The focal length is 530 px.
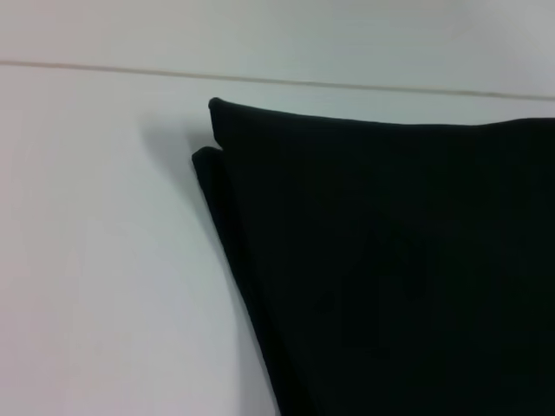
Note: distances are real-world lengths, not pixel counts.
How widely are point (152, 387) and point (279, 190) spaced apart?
113 millimetres

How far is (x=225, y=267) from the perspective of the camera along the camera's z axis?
24.1 cm

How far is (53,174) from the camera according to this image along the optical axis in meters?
0.246

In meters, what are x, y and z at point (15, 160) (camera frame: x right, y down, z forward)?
(-0.118, -0.023, 0.245)

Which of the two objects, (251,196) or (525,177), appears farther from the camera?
(525,177)

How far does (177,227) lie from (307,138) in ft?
0.298

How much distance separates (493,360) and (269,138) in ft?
0.500

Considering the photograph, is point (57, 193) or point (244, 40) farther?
point (244, 40)

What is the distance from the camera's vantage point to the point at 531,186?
0.351 metres

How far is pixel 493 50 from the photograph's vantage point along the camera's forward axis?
49.2cm

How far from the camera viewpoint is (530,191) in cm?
34.7

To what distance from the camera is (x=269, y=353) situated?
0.713 ft

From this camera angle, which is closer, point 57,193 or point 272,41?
point 57,193

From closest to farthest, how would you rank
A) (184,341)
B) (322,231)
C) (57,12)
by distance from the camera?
(184,341)
(322,231)
(57,12)

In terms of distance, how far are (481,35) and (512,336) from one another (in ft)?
1.132

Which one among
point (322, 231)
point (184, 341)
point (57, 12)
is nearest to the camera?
point (184, 341)

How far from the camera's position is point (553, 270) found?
0.303m

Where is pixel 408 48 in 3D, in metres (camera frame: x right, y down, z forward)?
(0.113, -0.134, 0.438)

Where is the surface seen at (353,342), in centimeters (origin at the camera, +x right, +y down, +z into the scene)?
(3.5, 5.6, 22.6)

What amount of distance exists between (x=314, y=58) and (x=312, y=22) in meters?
0.050

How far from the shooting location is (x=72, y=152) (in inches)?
10.12

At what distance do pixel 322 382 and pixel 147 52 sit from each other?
0.722 feet

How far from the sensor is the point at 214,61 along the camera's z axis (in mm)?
338
